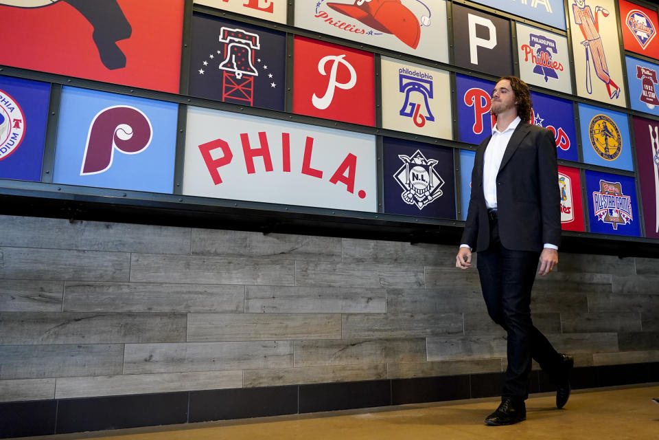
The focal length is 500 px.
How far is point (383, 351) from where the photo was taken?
8.26ft

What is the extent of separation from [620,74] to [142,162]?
10.8ft

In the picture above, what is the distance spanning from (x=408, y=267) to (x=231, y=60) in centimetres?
139

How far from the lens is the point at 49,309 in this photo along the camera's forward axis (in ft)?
6.39

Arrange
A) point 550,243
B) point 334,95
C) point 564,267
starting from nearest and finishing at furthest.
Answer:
1. point 550,243
2. point 334,95
3. point 564,267

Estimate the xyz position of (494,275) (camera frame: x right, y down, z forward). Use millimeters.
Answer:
(712, 238, 2145)

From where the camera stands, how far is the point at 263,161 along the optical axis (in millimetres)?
2307

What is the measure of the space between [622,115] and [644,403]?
1957 mm

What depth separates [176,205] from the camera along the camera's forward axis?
206cm

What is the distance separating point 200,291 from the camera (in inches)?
86.8

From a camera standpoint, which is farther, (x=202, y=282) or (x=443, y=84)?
(x=443, y=84)

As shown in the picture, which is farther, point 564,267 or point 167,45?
point 564,267

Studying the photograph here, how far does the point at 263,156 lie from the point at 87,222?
2.63 feet

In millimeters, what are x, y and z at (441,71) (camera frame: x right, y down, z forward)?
(647, -857, 2865)

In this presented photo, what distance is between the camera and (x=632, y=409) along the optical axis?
229 centimetres

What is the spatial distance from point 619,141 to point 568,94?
499mm

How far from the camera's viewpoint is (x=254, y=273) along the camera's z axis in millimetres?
2322

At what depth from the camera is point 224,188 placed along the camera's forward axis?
2.21 metres

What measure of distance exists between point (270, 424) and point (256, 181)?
104cm

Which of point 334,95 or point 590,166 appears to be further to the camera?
point 590,166

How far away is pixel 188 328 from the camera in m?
2.15

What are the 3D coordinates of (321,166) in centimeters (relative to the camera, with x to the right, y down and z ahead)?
(-4, -26, 243)

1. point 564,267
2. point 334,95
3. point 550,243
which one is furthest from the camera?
point 564,267
